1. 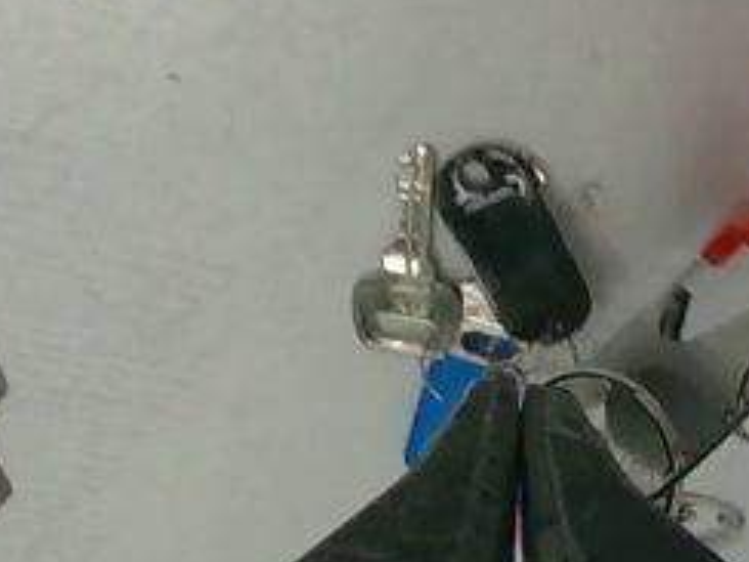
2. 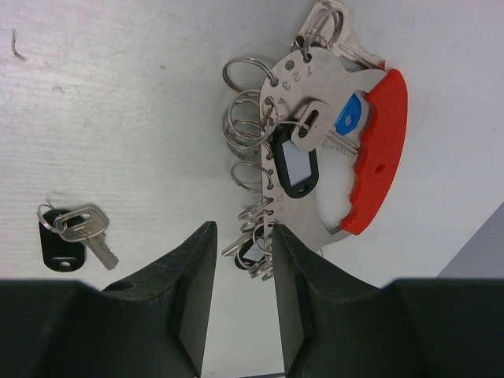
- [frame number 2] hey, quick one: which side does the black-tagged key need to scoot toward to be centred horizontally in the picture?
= right
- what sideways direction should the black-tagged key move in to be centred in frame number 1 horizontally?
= left
